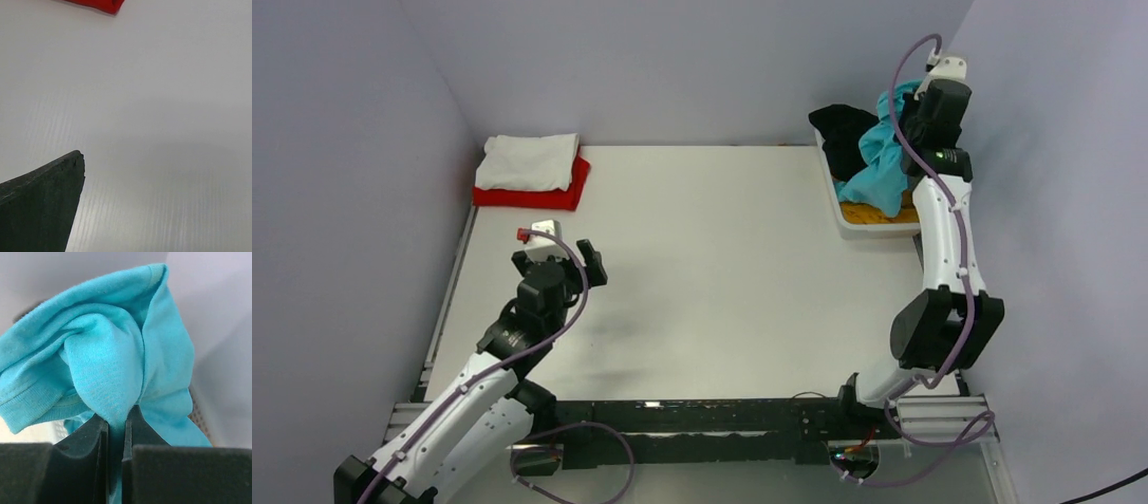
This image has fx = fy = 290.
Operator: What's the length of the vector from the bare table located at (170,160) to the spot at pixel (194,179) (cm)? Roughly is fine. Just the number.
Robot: 3
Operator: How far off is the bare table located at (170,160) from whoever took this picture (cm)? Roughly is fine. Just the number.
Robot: 32
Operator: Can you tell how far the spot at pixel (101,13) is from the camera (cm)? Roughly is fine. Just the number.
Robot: 40
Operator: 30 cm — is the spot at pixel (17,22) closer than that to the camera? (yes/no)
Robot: No
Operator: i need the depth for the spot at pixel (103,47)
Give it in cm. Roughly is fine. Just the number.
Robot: 38
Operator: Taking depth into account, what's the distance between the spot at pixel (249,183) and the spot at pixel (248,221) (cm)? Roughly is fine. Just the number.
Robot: 4
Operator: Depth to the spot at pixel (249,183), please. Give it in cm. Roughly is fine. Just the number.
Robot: 31
